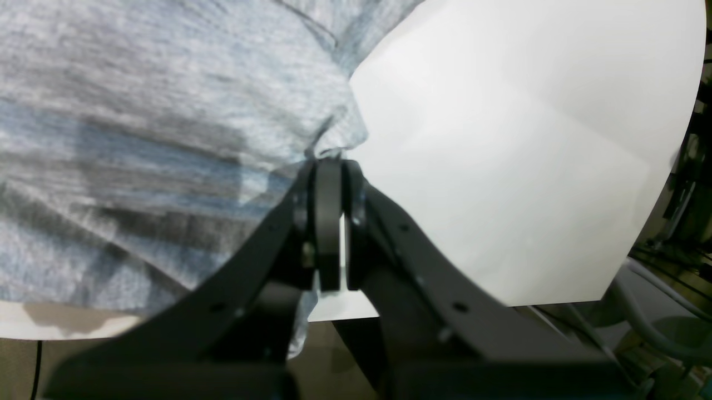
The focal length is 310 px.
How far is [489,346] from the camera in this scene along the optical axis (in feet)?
0.166

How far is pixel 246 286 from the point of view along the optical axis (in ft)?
0.210

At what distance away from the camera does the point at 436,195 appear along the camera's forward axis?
0.596ft

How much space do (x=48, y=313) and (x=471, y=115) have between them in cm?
20.9

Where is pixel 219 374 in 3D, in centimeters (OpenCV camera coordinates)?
(-1.7, 2.2, 3.8)

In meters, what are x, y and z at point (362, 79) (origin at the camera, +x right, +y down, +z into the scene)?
(0.002, -0.053, 0.134)

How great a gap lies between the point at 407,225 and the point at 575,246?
0.838 feet

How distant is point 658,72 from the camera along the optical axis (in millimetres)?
223

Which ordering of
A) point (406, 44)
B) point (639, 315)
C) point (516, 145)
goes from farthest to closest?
point (639, 315) → point (516, 145) → point (406, 44)

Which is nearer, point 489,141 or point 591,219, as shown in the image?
point 489,141

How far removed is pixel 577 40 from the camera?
17.7cm

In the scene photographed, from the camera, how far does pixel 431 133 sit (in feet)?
0.529

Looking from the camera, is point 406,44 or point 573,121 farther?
point 573,121

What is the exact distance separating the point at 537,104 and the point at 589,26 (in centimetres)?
5.2

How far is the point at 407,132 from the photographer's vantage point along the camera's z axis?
155mm

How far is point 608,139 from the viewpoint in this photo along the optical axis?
230 millimetres

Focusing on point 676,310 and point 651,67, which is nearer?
point 651,67

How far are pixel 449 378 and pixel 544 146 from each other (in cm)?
20.9

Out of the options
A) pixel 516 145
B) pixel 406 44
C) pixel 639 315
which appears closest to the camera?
pixel 406 44

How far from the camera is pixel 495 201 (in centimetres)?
20.6

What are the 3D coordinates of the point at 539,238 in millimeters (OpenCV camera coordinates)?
(147, 31, 245)

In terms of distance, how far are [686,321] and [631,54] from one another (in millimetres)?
1039

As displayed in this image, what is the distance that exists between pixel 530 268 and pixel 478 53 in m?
0.187
